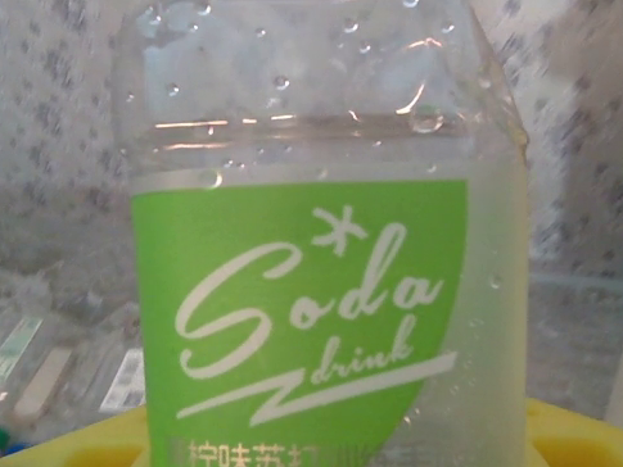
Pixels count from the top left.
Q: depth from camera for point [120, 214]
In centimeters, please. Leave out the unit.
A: 71.3
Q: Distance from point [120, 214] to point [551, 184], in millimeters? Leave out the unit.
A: 555
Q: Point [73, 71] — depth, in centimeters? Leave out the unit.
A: 54.6
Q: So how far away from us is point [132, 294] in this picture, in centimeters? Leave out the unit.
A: 61.0
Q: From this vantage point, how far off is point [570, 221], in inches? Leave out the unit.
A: 19.1
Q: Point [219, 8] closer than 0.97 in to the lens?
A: no
